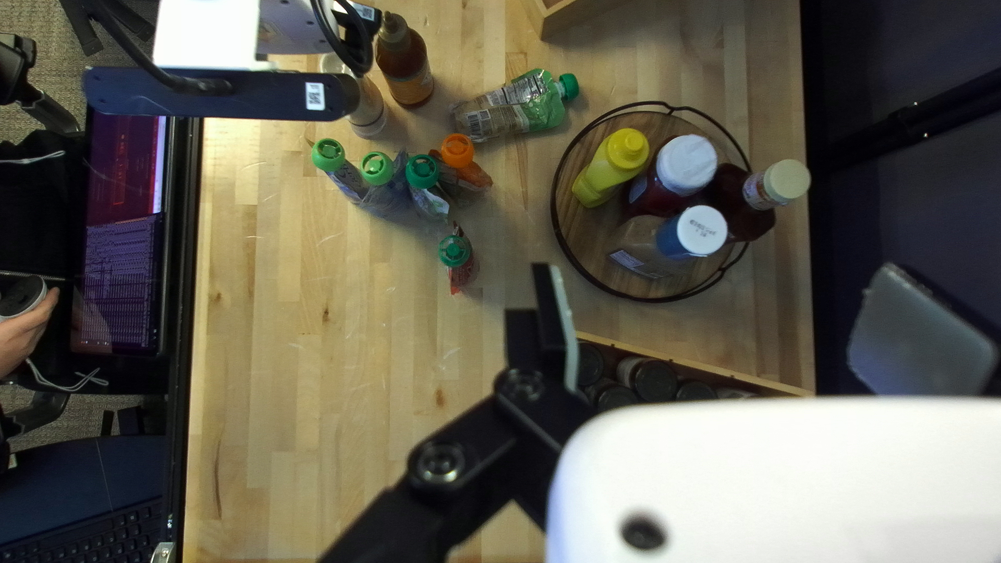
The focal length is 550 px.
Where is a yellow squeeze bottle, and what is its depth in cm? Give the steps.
Position in the image: (617, 163)
Edges: (596, 151), (623, 182)
Apparent size = √((623 - 596)² + (182 - 151)²) = 41 px
True size ≈ 4.1 cm
Depth = focal length · true size / apparent size = 550 · 4.1 / 41 = 55.0 cm
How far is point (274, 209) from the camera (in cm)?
68.5
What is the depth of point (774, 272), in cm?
68.4
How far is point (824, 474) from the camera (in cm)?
7.6
